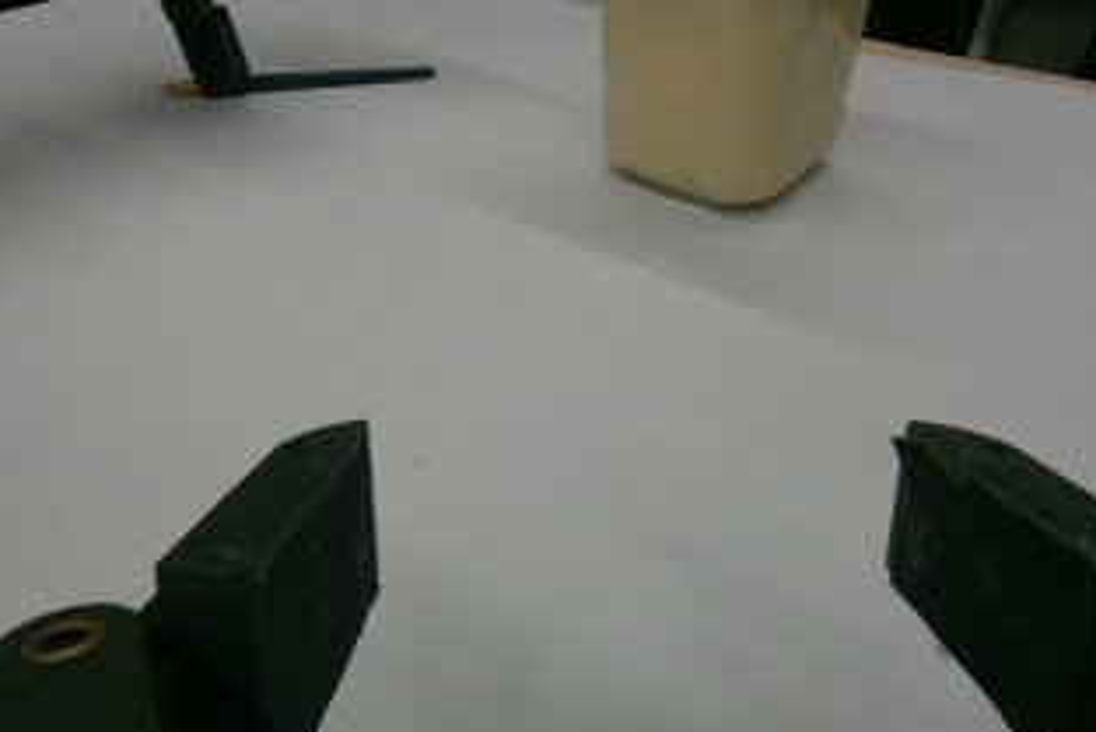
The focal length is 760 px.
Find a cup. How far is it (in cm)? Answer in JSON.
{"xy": [726, 89], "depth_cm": 27.0}
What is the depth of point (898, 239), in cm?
29.3
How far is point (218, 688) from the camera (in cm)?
6.6
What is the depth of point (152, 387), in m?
0.238
